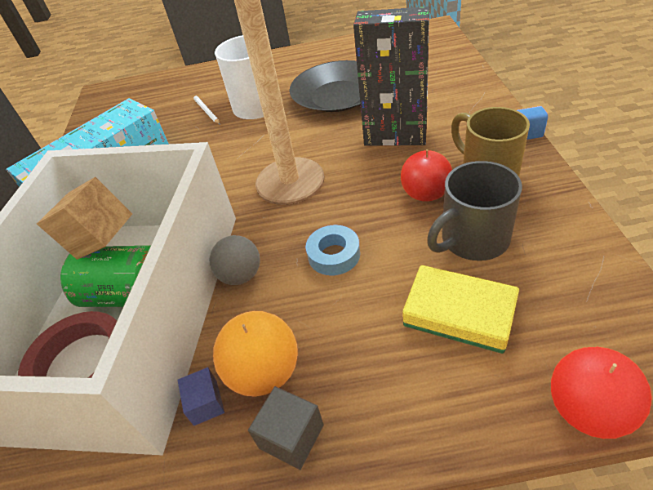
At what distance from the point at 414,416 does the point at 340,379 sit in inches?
2.98

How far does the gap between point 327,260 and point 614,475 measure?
78.0cm

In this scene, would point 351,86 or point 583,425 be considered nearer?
point 583,425

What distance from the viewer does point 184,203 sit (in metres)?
0.488

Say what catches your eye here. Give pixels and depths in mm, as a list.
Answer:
- ball [234, 260]: 521 mm
- pencil [206, 109]: 818 mm
- block [200, 396]: 440 mm
- plate [327, 86]: 825 mm

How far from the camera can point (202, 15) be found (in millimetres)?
2171

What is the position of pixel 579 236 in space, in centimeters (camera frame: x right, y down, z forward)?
(28.1, -0.9, 54.3)

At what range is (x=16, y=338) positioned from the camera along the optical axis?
0.515 m

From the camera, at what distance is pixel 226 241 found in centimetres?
53.1

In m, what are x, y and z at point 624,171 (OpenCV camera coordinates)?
(0.893, -0.221, 1.466)

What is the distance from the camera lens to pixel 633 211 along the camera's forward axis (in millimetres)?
1356

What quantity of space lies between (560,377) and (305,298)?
258 mm

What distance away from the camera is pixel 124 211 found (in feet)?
1.711

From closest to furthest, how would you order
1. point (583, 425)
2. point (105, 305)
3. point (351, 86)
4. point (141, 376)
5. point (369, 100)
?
point (583, 425) → point (141, 376) → point (105, 305) → point (369, 100) → point (351, 86)

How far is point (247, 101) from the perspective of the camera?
2.530 feet

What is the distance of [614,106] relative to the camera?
1.686 m

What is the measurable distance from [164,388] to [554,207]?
0.470 m

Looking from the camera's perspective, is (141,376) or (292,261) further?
(292,261)
